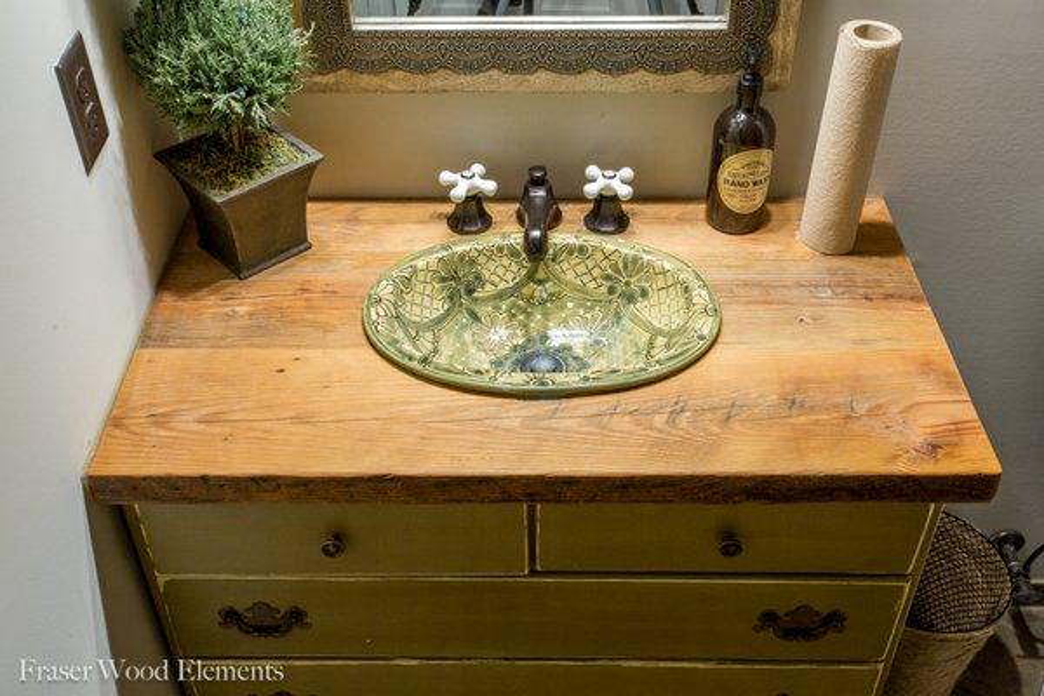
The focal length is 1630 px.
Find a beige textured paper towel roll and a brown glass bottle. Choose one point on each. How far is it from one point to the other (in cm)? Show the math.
Beige textured paper towel roll: at (849, 134), depth: about 180.8 cm
Brown glass bottle: at (742, 159), depth: about 186.8 cm
Offset across the image: about 11.4 cm
Depth offset = 186.8 - 180.8 = 6.0 cm
Straight-line distance = sqrt(offset across the image^2 + depth offset^2) = sqrt(11.4^2 + 6.0^2) = 12.9 cm
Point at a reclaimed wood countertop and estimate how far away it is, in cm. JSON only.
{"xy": [679, 435], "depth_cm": 166.4}
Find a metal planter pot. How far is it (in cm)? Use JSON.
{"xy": [253, 213], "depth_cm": 182.1}
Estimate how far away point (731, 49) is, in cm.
187.5
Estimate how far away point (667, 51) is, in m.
1.879
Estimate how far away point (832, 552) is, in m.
1.732
